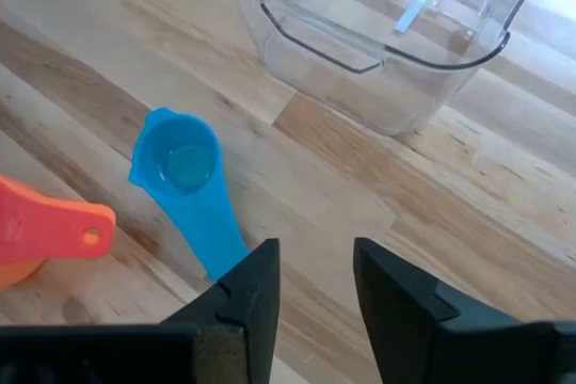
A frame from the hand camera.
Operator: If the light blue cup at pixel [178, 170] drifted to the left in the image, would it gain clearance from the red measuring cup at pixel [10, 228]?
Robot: No.
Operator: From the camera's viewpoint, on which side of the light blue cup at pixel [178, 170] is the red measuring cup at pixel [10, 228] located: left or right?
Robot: Left.
